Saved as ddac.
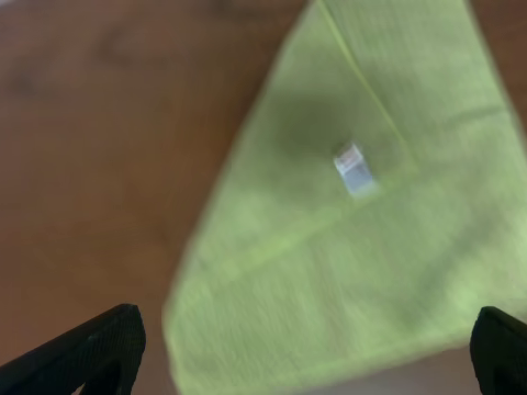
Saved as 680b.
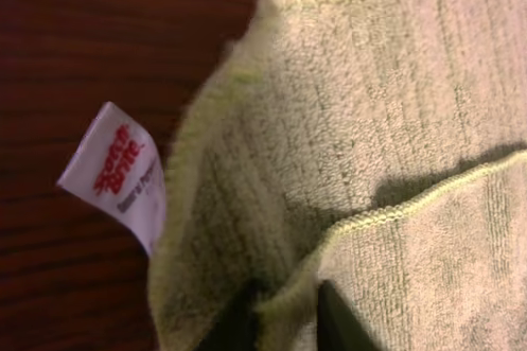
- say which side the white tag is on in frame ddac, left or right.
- Right
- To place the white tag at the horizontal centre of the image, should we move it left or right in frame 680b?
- Right
